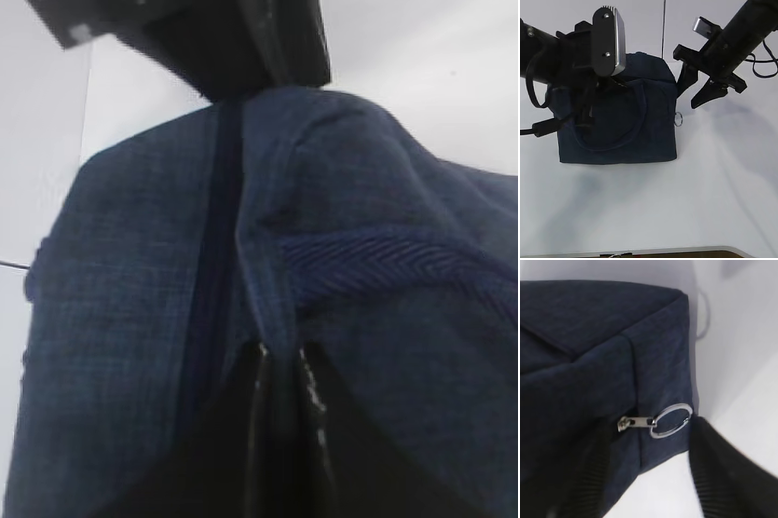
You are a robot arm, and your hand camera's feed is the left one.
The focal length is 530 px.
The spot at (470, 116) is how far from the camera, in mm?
~272 mm
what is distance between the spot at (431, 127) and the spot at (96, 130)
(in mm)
~330 mm
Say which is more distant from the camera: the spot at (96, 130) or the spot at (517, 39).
the spot at (96, 130)
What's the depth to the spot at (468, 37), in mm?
~284 mm
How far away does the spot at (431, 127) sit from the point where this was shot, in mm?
~285 mm
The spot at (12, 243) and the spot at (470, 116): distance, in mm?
~464 mm
